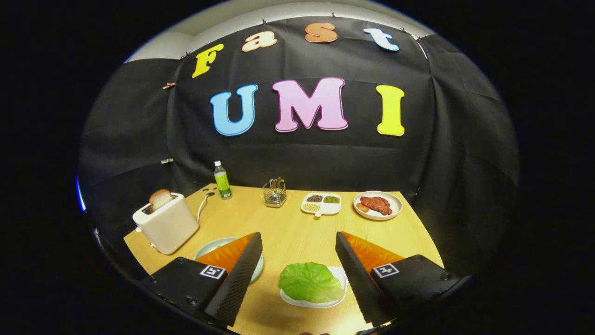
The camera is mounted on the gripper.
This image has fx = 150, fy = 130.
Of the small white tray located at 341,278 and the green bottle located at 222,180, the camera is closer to the small white tray.
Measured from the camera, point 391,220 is 46.9 centimetres away.
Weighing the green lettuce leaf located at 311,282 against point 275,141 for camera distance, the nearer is the green lettuce leaf located at 311,282.
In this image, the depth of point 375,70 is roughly 53.1 centimetres.
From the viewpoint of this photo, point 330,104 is 65.1 centimetres away.
